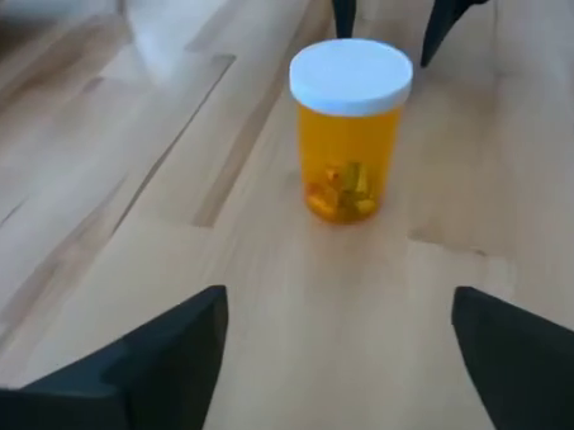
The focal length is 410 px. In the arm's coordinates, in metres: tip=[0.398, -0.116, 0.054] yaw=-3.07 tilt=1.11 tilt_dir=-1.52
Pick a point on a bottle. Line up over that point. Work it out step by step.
Bottle: at (349, 130)
Where the gripper would land: (328, 378)
Error right in the image ≈ 0.005 m
Error up in the image ≈ 0.067 m
Image right, in the arm's axes = (cos(yaw), sin(yaw)) = (cos(-3.07), sin(-3.07)) = (-0.997, -0.072)
Image up, in the arm's axes = (-sin(yaw), cos(yaw)) = (0.072, -0.997)
Move = error right * image right + error up * image up = 0.005 * (-0.997, -0.072) + 0.067 * (0.072, -0.997) = (0.000, -0.067) m
New position = tip + move = (0.398, -0.116) + (0.000, -0.067) = (0.398, -0.183) m
Length of the move = sqrt(0.000^2 + (-0.067)^2) = 0.067 m
Lined up before moving (within 0.02 m)? 0.067 >= 0.02, so no
